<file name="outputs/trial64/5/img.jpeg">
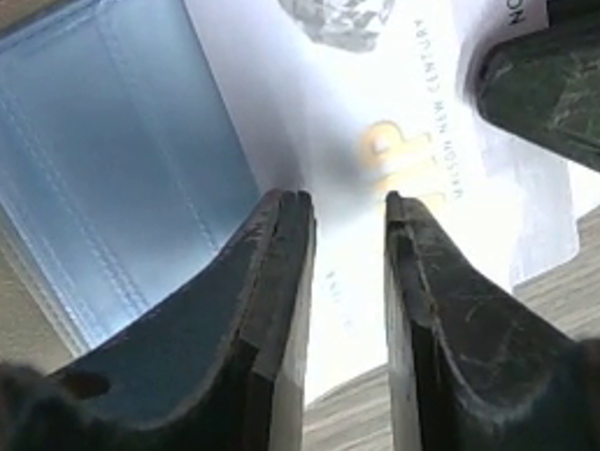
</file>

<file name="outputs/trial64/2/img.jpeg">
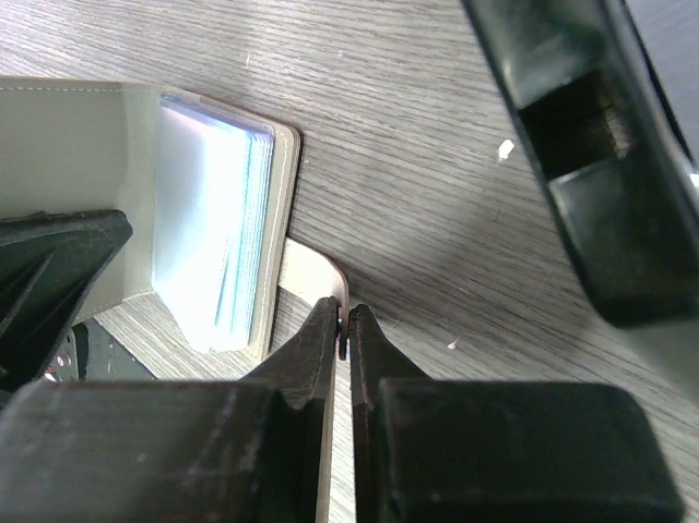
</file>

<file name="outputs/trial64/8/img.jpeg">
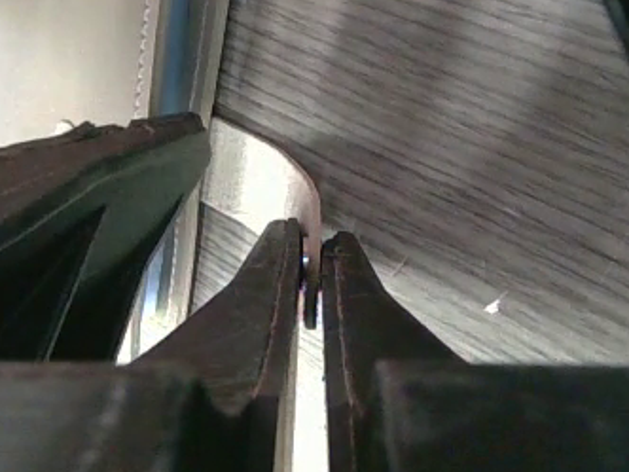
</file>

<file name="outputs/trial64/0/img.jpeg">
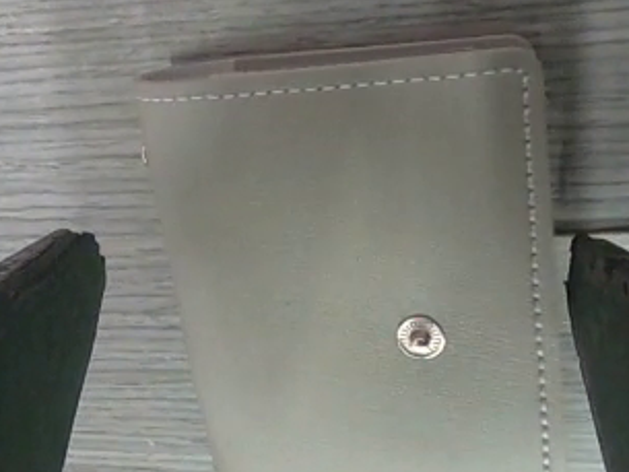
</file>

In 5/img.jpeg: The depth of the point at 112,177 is 13.8 cm.
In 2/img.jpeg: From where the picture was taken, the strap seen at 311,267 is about 16.1 cm away.
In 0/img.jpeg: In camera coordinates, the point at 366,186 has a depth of 14.4 cm.
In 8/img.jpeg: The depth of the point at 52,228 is 11.2 cm.
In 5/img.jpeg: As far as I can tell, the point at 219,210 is 14.9 cm from the camera.
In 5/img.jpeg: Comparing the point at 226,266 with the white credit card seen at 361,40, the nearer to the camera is the point at 226,266.
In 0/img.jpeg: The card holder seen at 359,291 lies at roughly 15.2 cm from the camera.
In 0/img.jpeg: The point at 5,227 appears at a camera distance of 18.7 cm.
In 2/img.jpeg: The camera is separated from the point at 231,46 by 16.2 cm.
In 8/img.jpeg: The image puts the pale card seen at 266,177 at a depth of 16.1 cm.
